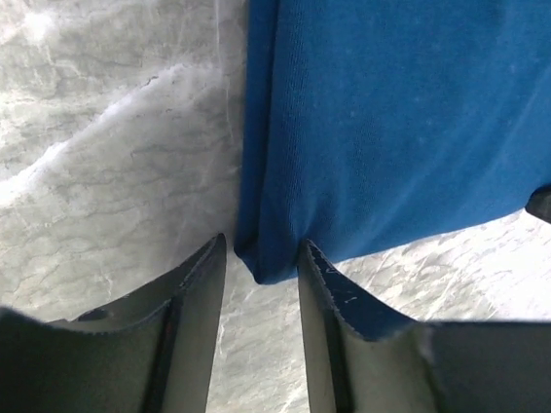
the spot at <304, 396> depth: 0.247 metres.
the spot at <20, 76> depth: 0.097 metres.
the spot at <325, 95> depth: 0.130 metres.
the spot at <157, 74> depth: 0.111 metres.
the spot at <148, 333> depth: 0.064 metres.
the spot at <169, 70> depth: 0.112 metres.
